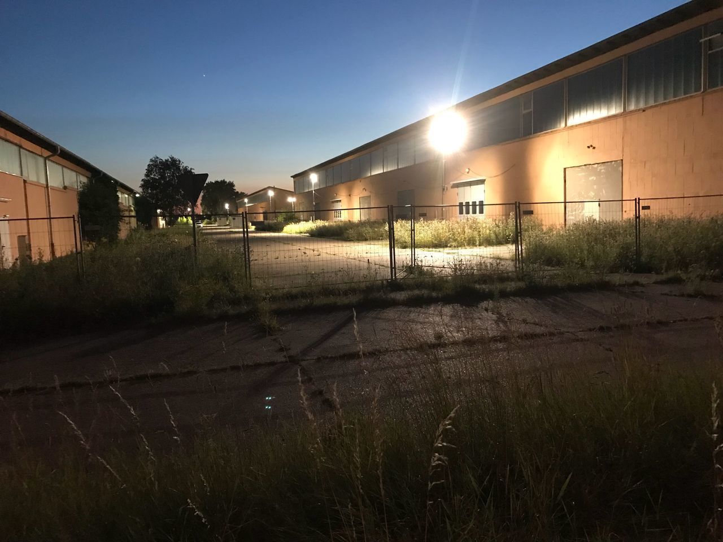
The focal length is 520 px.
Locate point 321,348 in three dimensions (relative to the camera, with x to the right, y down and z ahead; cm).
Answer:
(-56, 108, 729)

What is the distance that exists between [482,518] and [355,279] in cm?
987

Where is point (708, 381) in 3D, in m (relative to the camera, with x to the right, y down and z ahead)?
(2.65, 0.84, 4.01)

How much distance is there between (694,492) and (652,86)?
65.8 feet

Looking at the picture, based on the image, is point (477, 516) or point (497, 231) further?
point (497, 231)

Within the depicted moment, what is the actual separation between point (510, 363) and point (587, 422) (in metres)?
0.72

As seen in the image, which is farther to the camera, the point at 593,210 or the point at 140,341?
the point at 593,210

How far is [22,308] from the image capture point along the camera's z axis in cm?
871

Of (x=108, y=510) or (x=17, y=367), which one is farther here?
(x=17, y=367)

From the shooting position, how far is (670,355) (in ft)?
19.5

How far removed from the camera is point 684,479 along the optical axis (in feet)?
10.2

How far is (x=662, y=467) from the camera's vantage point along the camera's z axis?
317cm

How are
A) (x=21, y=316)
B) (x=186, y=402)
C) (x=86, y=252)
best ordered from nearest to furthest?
1. (x=186, y=402)
2. (x=21, y=316)
3. (x=86, y=252)

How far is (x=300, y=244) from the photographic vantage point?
28.3 meters

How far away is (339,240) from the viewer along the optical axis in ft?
106

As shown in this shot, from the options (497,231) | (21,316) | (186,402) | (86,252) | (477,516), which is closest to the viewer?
(477,516)

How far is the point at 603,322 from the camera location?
8047 mm

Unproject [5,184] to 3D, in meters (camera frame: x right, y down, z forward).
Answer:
(-12.15, -2.96, 17.92)

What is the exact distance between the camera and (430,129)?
116 ft

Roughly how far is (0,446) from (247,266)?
7226 millimetres

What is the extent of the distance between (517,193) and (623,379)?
78.7 ft

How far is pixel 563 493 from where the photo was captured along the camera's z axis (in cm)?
294

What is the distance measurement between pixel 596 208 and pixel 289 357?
19130 millimetres
